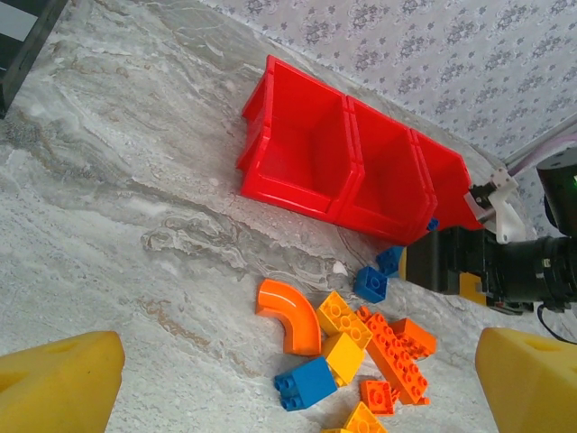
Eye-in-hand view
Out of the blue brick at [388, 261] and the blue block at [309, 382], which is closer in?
the blue block

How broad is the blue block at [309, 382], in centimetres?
3.2cm

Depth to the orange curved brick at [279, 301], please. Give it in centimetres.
34.6cm

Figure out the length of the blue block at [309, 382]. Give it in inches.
1.9in

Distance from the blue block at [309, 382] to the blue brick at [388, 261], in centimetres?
20.4cm

